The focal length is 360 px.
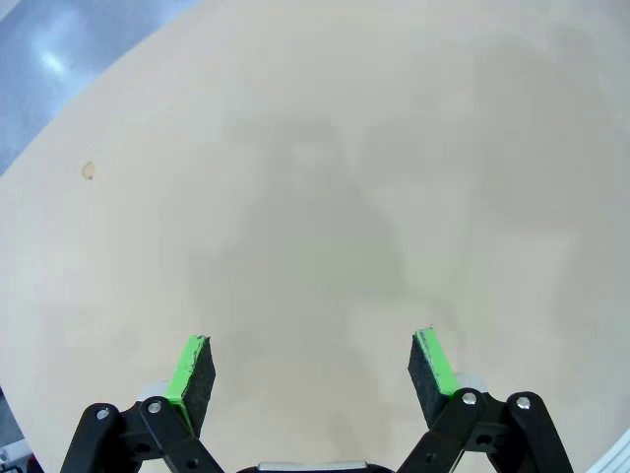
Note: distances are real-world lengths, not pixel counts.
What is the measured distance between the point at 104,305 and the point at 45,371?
115mm

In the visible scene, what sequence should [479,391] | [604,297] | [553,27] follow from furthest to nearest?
[553,27] > [604,297] > [479,391]

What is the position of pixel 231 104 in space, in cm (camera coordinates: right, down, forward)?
(-7.0, -11.6, 28.1)

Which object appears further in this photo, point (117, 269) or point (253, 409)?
point (117, 269)

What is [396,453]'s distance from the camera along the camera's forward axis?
0.234 m

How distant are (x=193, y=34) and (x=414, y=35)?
0.211 meters

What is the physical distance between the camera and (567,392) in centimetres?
22.4

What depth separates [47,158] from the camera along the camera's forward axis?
0.984 feet

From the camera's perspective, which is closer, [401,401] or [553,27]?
[401,401]

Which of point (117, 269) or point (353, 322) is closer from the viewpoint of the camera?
point (353, 322)

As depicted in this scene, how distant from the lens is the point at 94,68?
1289mm

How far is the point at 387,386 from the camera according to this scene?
242 millimetres

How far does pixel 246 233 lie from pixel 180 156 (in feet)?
0.297

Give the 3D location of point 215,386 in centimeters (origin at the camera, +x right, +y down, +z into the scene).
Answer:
(-7.1, 10.4, 23.6)

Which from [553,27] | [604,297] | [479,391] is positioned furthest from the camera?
[553,27]

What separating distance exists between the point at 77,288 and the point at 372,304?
0.261 meters

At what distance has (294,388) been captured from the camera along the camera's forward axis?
0.815ft

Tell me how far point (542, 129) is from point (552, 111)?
0.98 inches

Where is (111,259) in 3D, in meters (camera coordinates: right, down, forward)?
(-0.176, 0.015, 0.276)

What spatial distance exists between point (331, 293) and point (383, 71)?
185mm

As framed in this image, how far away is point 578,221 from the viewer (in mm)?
240

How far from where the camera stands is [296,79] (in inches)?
10.95

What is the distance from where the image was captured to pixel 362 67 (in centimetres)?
27.4
